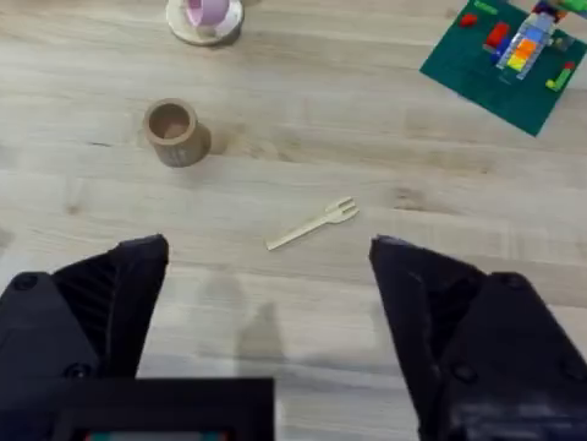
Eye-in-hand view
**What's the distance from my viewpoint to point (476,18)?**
The range from the camera to point (476,18) is 0.592 m.

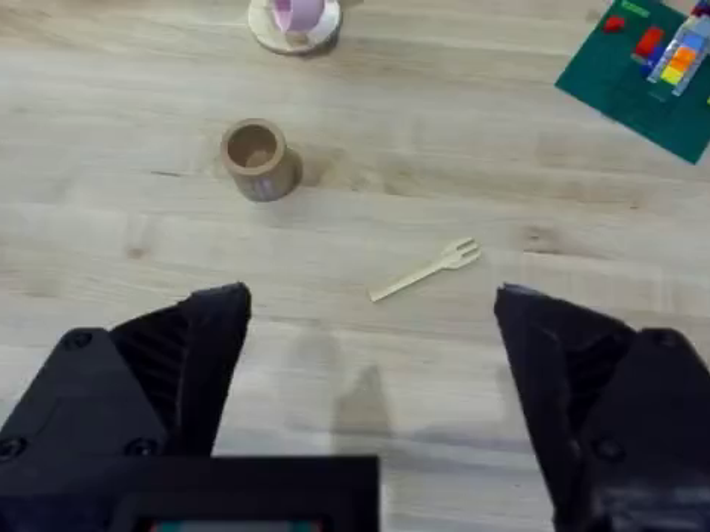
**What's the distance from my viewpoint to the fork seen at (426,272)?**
The range from the camera to the fork seen at (426,272) is 0.494 m.

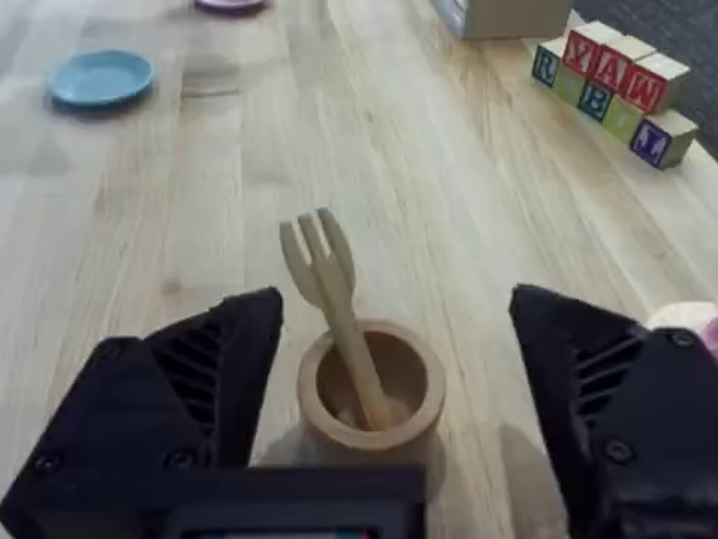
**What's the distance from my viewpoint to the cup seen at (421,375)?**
The range from the camera to the cup seen at (421,375) is 0.221 m.

